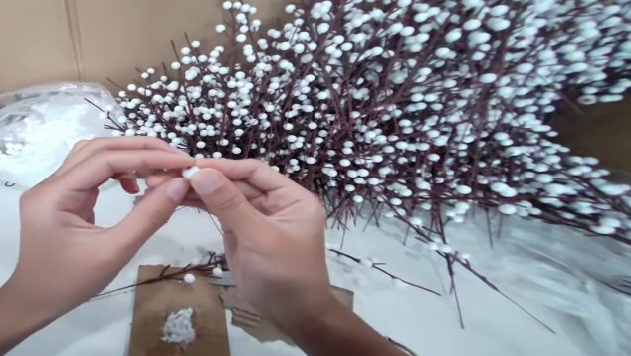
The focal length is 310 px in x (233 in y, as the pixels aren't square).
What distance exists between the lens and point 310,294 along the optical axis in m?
0.177

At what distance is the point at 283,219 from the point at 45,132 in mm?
402

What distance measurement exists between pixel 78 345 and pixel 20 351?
0.178 feet

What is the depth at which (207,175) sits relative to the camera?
0.512 ft

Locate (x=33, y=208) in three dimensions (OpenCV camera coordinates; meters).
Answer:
(-0.118, 0.021, 0.107)

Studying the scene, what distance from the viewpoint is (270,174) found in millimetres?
188

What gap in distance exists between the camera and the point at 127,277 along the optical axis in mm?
321

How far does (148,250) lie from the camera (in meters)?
0.359

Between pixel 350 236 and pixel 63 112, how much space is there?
1.546 ft

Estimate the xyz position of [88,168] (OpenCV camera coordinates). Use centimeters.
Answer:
(-9.9, -0.4, 12.0)

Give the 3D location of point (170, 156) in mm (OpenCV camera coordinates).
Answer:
(-67, -13, 143)

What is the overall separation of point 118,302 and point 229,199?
10.26 inches

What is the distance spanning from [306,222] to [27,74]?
0.516 m

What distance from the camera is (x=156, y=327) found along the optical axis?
0.991 feet

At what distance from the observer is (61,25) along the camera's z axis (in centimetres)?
31.6

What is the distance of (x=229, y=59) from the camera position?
397mm

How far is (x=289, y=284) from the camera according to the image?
6.71 inches
